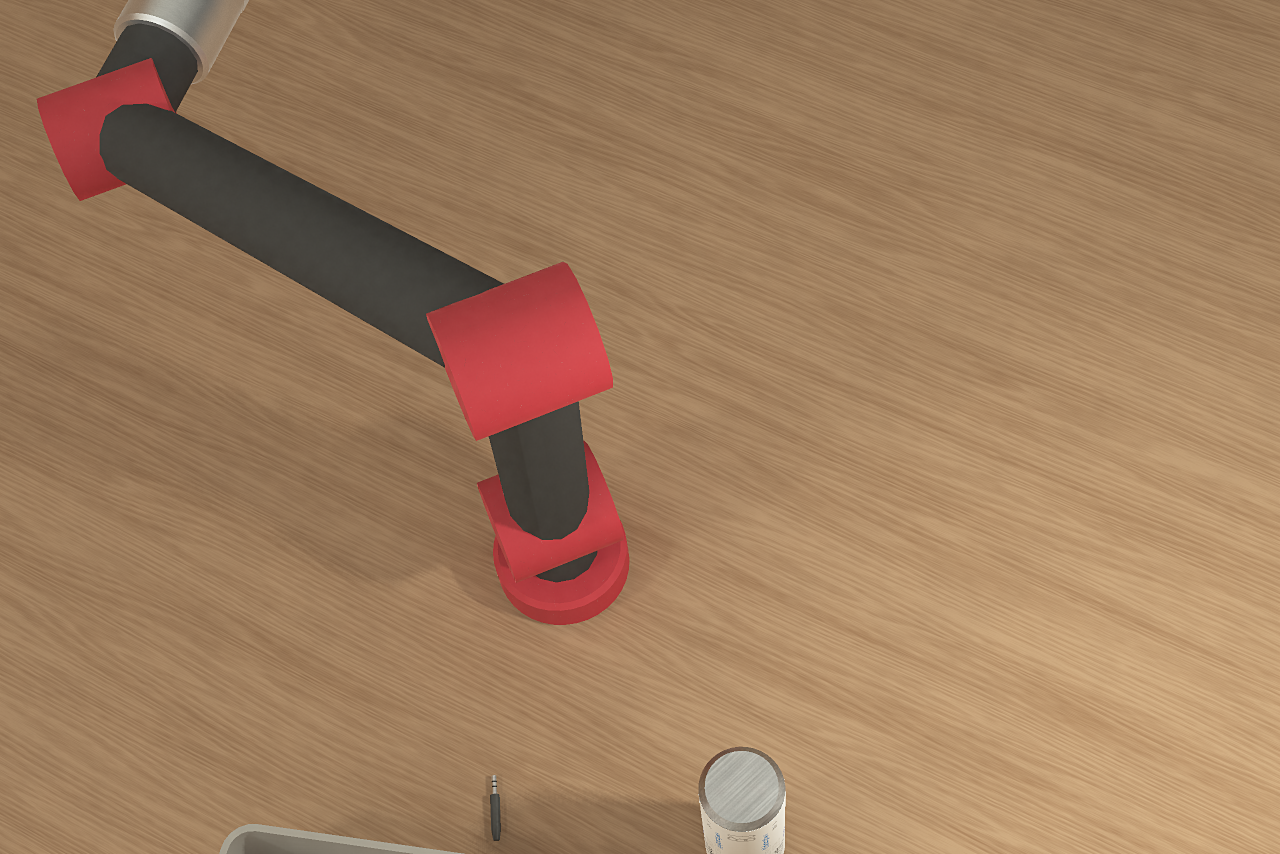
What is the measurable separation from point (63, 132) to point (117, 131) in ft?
0.124

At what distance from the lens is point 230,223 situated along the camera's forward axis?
111.7cm

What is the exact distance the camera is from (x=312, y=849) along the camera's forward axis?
120.8 cm

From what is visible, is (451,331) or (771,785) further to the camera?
(771,785)

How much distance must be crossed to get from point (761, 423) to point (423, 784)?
0.364 meters

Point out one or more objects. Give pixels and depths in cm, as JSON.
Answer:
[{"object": "can", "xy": [742, 803], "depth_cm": 112.1}]

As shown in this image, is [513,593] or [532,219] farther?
[532,219]

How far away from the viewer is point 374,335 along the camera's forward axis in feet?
4.755

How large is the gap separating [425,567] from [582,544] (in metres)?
0.163

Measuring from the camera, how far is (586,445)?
1254 millimetres

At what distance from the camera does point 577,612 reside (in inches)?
51.40

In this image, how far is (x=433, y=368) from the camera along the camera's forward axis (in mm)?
1432

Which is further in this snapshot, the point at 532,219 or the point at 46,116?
the point at 532,219

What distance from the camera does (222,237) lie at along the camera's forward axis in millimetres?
1142

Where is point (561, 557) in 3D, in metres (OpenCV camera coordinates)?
(-0.053, 0.088, 1.247)

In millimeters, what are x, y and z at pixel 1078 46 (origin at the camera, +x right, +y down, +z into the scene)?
(363, -315, 1534)

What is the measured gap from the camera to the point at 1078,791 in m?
1.246

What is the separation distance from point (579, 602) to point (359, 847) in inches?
9.08
